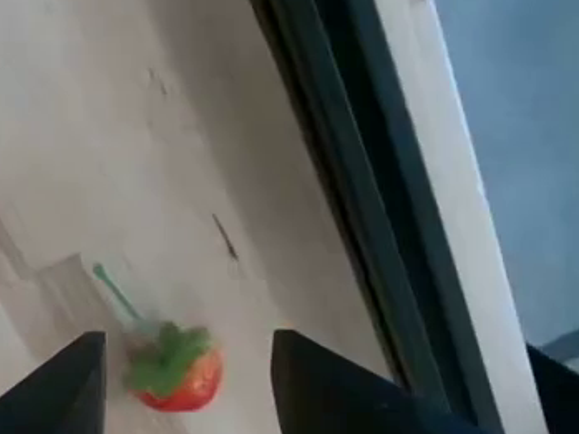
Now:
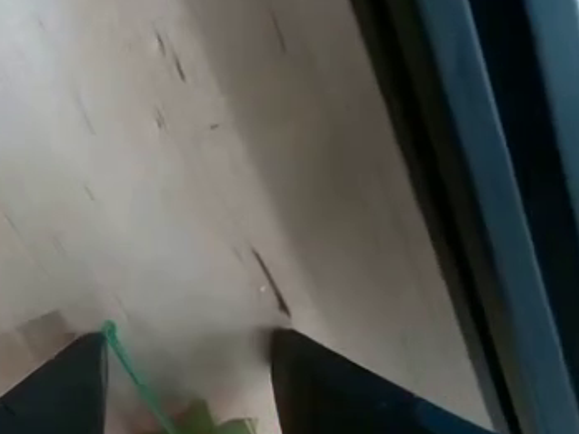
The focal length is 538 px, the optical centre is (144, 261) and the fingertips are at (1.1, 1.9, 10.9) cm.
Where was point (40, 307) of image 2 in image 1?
[65, 251]
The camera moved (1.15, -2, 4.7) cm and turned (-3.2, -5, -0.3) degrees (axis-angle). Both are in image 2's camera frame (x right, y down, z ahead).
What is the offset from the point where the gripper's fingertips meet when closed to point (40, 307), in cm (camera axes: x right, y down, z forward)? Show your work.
In image 1: (65, 251)
Lens distortion: small
Corrected for the turn = (65, 251) rotated by (3.2, 5, 0.3) degrees = (112, 221)
Disparity in y = 221 − 307 = -86 px
Pixels from centre = 221 − 261 = -40 px
Depth = (focal length × move down − pixels from centre × move ahead) / disparity = (538 × (-2) − (-40) × 4.7) / (-86) = (-1076 − (-188)) / (-86) = -888 / (-86) = 10.3 cm
Right of the camera = (x − centre x) × depth / focal length = (40 − 144) × 10.3 / 538 = -2.0 cm
Down from the camera = (y − centre y) × depth / focal length = (307 − 261) × 10.3 / 538 = 0.9 cm
Offset = (right, down, depth) − fingertips = (-2.0, 0.9, 10.3) − (1.1, 1.9, 10.9) = (-3.1, -1.0, -0.6) cm
Between the fingers? maybe
